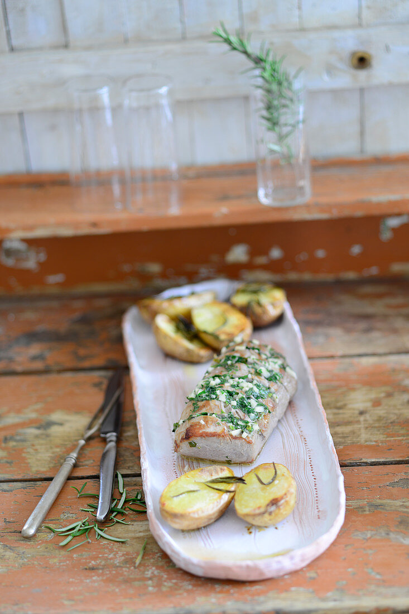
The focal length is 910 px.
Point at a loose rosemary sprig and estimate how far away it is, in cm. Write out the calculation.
Position in the image: (269, 88)
Edge pixels: (221, 22), (292, 158)
Span in pixels = sqrt((292 - 221)**2 + (158 - 22)**2) = 153 px
Actual span ~ 16.9 cm
Distance = focal length * actual span / span in pixels = 910 * 16.9 / 153 = 100.5 cm
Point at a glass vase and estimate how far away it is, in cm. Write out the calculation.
Position in the image: (280, 144)
Edge pixels: (275, 86), (284, 206)
Span in pixels = sqrt((284 - 275)**2 + (206 - 86)**2) = 120 px
Actual span ~ 13.5 cm
Distance = focal length * actual span / span in pixels = 910 * 13.5 / 120 = 102.4 cm
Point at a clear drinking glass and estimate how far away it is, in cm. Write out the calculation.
Position in the image: (151, 145)
Edge pixels: (146, 75), (156, 214)
Span in pixels = sqrt((156 - 146)**2 + (214 - 75)**2) = 139 px
Actual span ~ 16.2 cm
Distance = focal length * actual span / span in pixels = 910 * 16.2 / 139 = 106.1 cm
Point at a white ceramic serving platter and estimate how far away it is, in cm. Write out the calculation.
Position in the image: (282, 446)
Edge pixels: (162, 294), (294, 569)
Span in pixels = sqrt((294 - 162)**2 + (569 - 294)**2) = 305 px
Actual span ~ 27.6 cm
Distance = focal length * actual span / span in pixels = 910 * 27.6 / 305 = 82.3 cm
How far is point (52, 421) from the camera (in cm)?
92.8
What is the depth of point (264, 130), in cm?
102.5
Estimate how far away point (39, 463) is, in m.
0.871
